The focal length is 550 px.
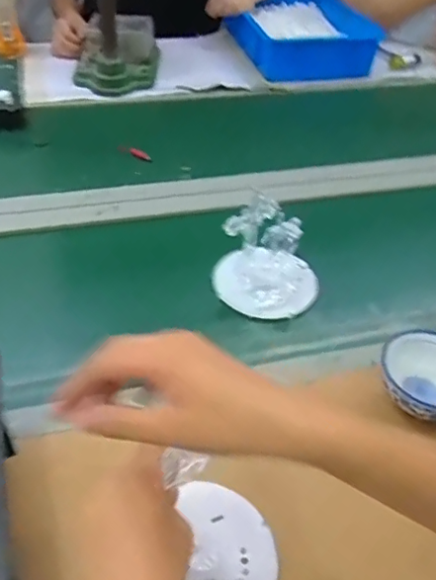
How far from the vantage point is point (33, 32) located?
2213 millimetres

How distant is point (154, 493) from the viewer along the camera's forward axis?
13.80 inches

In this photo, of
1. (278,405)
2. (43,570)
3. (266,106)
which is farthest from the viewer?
(266,106)

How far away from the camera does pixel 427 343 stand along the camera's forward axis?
58.6cm

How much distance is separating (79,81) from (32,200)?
43.7cm

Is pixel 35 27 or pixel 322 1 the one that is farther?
pixel 35 27

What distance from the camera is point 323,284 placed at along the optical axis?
1.098 m

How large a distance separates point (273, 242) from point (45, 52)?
874 mm

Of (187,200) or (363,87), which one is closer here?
(187,200)

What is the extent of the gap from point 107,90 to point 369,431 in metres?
1.013

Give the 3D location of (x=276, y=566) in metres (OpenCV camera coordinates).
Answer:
(0.047, 0.222, 0.443)

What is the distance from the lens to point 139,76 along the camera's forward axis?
1180mm

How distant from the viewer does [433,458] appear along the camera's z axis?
0.295 metres

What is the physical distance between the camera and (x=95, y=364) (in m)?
0.306

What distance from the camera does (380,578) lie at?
0.441 meters

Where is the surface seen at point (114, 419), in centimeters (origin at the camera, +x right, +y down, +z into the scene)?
(-5.6, 7.0, 30.0)

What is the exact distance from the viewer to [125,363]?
0.304 meters

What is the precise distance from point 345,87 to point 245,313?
0.735 metres

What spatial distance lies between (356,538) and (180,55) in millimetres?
1171

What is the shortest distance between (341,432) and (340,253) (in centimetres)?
79.7

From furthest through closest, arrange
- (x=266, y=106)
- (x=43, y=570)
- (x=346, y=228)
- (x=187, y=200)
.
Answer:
1. (x=266, y=106)
2. (x=346, y=228)
3. (x=187, y=200)
4. (x=43, y=570)

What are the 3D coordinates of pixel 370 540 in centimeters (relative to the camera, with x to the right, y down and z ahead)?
(12.5, 20.6, 45.4)

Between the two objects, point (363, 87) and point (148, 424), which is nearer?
point (148, 424)
